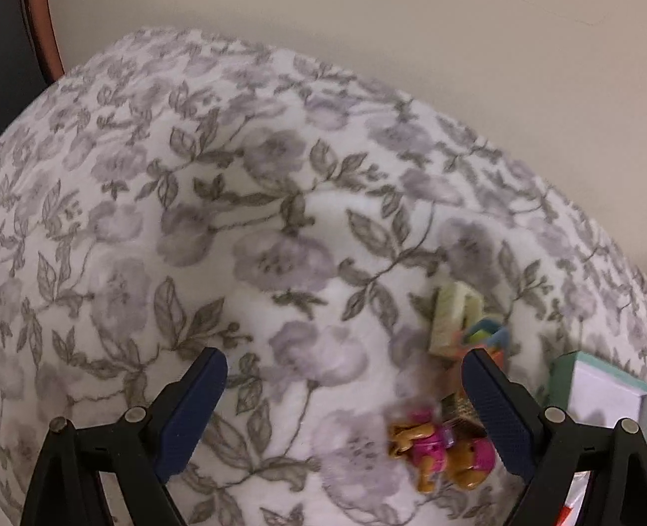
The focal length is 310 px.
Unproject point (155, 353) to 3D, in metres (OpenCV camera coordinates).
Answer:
(-0.123, 0.065, 0.192)

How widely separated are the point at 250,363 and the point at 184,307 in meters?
0.065

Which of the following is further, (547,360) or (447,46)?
(447,46)

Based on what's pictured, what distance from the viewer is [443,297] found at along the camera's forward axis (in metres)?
0.224

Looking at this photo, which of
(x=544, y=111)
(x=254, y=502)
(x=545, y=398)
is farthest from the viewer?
(x=544, y=111)

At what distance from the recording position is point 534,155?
0.320 metres

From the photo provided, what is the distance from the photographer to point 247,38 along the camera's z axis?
0.389 m

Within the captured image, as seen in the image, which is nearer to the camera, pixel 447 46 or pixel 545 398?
pixel 545 398

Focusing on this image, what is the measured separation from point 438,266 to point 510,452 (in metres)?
0.198

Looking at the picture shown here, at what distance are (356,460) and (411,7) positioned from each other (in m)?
0.463

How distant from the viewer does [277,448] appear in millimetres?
177

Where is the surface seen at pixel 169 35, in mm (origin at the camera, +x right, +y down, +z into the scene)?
(-291, -416, 392)

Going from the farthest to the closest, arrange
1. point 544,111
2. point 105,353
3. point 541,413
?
point 544,111 > point 105,353 > point 541,413

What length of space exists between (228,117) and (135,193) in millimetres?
130

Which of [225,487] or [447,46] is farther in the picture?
[447,46]

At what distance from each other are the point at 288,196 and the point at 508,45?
313 millimetres

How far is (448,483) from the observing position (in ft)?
0.568

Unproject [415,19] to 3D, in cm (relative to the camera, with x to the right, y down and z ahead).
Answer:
(10.6, -30.1, 27.6)

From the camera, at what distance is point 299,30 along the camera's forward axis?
35.6 centimetres

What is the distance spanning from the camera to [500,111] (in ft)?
1.011

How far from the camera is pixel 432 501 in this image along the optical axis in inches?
6.55

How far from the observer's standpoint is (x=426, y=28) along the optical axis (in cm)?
27.8

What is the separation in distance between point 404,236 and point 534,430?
0.695 feet
